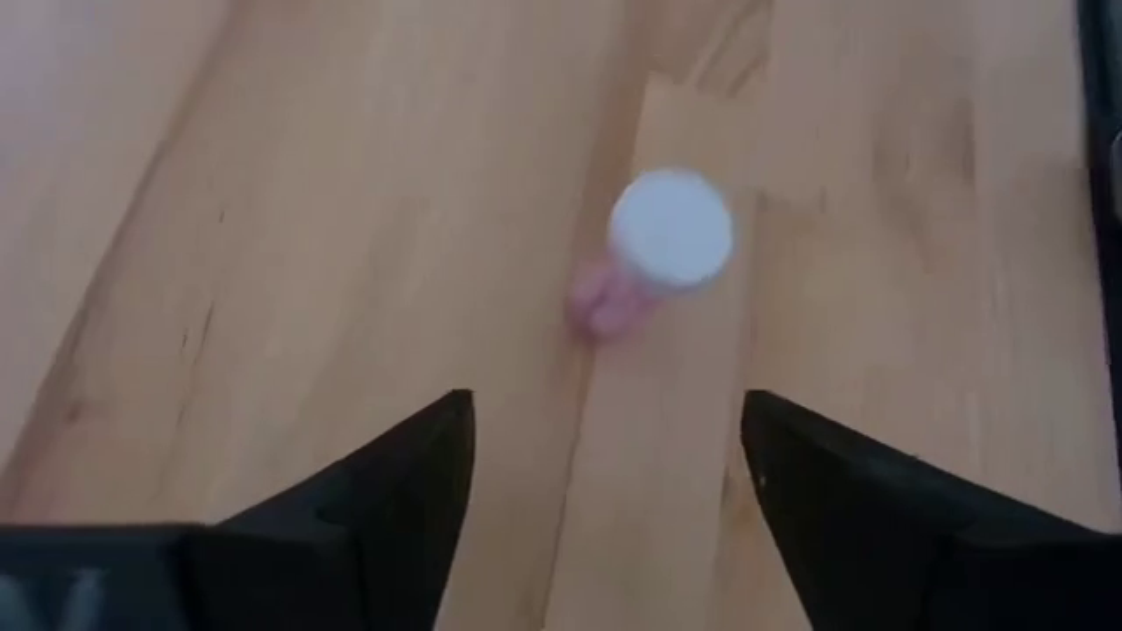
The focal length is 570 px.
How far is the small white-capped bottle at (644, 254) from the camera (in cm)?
12.5
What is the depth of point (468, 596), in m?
0.153
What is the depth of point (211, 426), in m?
0.150
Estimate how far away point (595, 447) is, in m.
0.170
